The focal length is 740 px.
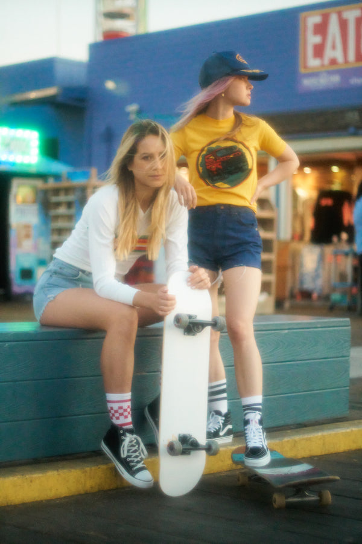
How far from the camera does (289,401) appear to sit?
3961 millimetres

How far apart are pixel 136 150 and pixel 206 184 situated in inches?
14.3

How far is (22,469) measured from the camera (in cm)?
297

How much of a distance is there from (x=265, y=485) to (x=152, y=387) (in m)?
0.68

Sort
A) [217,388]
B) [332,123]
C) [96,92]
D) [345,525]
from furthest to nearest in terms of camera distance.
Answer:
[96,92] > [332,123] > [217,388] > [345,525]

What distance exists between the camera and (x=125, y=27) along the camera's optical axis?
16.5 metres

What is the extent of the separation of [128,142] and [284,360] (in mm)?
1455

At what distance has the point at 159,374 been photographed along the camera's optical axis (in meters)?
3.47

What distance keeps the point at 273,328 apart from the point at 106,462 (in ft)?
3.87

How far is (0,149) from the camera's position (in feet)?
44.1

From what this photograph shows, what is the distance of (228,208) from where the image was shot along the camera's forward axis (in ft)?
11.0

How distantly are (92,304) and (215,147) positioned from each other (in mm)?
923

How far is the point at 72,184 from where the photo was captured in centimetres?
1357

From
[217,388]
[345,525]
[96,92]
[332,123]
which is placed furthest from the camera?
[96,92]

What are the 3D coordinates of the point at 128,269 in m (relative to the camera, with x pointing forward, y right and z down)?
(3.49, -0.25, -0.01)

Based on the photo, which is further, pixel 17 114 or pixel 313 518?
pixel 17 114

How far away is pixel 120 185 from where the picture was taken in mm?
3266

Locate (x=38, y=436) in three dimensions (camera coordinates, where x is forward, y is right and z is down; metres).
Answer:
(3.11, -0.60, 0.69)

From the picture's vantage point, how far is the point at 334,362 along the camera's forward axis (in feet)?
13.5

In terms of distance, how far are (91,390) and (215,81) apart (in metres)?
1.52

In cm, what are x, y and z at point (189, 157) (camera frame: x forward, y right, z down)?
(347, 4, -54)

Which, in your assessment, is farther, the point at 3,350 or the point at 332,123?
the point at 332,123

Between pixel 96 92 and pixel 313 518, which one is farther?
pixel 96 92
